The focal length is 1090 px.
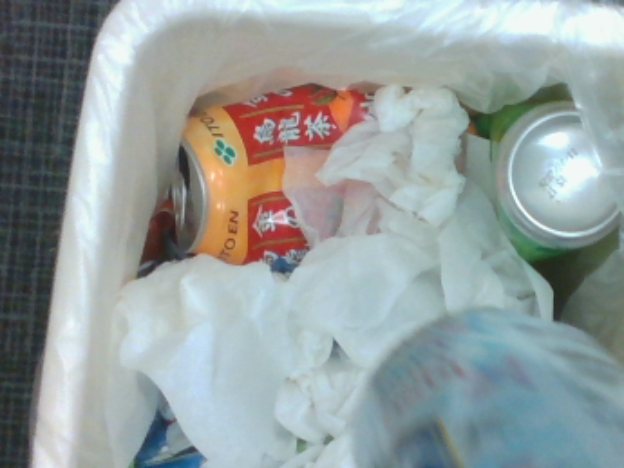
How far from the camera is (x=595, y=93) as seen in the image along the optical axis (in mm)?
395

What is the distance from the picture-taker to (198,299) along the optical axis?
0.41 meters

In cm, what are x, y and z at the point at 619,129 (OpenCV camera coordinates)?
(11.4, -3.9, 40.0)

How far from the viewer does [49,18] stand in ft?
2.03

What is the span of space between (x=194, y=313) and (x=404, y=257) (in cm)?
10.0

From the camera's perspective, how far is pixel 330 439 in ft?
1.44

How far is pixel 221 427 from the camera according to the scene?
0.44 metres

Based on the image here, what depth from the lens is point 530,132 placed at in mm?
412

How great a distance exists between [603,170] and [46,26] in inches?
13.56

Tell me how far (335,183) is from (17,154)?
24.0 centimetres

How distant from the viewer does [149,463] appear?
46.2 centimetres

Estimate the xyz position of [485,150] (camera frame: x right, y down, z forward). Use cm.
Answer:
(7.2, -3.5, 45.3)

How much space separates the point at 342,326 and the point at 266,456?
6.1 cm

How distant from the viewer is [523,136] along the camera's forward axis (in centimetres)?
41.4

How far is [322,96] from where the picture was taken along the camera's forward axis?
472 millimetres

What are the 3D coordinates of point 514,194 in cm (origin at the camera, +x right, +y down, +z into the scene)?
(8.1, -1.6, 43.3)

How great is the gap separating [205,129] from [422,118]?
0.09m
